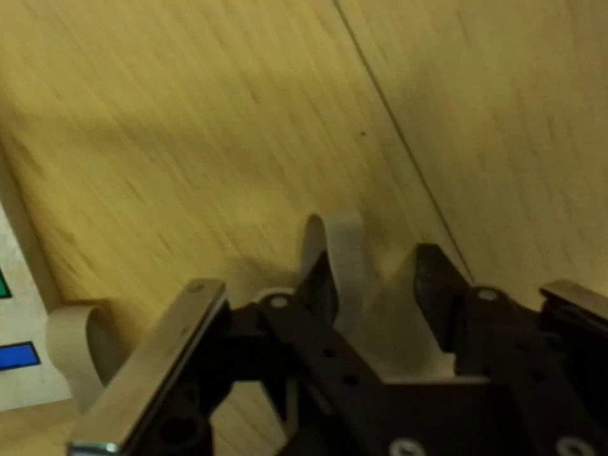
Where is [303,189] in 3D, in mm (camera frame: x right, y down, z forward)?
(0, -13, 150)

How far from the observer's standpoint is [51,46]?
4.69 inches

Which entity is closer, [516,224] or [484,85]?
[484,85]

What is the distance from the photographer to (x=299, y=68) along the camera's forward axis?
0.432 ft

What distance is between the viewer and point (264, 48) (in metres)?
0.128

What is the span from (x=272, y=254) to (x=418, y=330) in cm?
7.0

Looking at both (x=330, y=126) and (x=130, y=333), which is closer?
(x=330, y=126)

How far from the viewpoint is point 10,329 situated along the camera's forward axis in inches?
5.72

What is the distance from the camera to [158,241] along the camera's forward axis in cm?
15.0

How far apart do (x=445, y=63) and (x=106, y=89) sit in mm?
97

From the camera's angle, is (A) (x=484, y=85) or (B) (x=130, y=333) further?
(B) (x=130, y=333)

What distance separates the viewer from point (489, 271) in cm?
17.7

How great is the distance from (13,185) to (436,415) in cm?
12.6

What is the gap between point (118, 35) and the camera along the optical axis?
0.121 m

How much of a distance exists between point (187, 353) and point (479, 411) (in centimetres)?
5.9

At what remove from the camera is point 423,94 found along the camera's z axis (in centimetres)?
14.1

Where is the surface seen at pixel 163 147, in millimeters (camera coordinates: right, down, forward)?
(-41, -24, 136)

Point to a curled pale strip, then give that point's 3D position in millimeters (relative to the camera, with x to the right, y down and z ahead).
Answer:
[347, 253], at (14, 8, 151)
